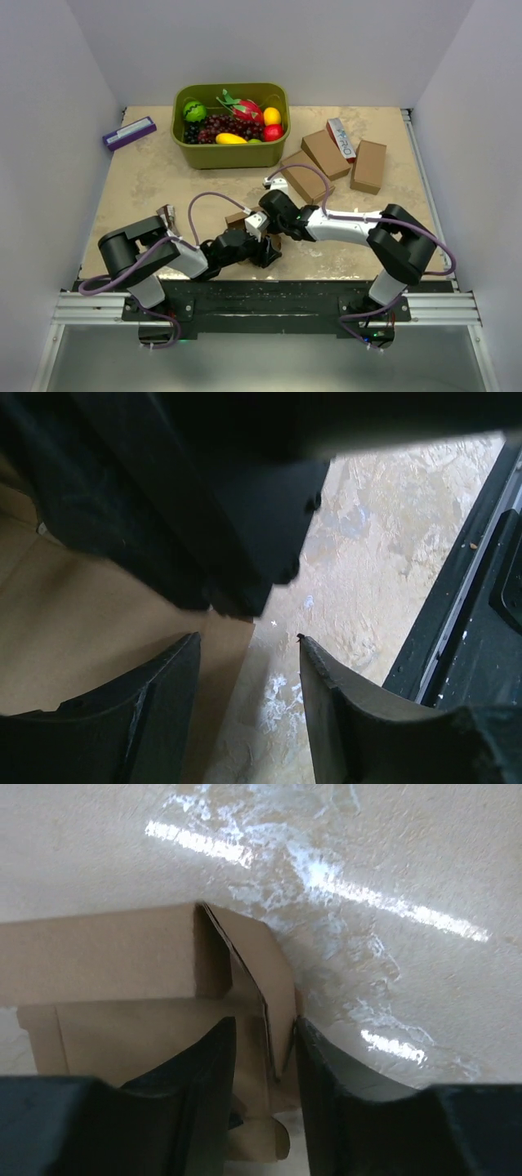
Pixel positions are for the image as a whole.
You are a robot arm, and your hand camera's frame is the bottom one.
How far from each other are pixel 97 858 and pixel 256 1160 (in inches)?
7.20

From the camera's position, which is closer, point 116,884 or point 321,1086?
point 321,1086

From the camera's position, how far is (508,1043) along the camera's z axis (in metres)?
0.154

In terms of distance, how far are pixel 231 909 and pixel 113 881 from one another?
65 mm

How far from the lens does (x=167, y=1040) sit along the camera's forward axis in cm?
16.9

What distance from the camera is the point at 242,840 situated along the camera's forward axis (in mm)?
154

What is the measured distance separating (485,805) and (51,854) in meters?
0.212

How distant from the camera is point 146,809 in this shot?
6.20 inches

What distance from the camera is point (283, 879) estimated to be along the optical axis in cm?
15.5

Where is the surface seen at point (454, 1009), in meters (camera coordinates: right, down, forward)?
(0.091, 0.012, 0.154)

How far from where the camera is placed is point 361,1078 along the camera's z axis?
0.078 m

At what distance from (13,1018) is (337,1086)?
0.209 metres

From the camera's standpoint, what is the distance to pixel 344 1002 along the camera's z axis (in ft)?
0.530

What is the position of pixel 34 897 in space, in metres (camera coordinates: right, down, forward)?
(-0.129, -0.049, 0.175)

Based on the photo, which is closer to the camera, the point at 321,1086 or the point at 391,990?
the point at 321,1086

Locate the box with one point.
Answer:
(123, 965)

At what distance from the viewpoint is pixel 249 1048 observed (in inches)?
6.41
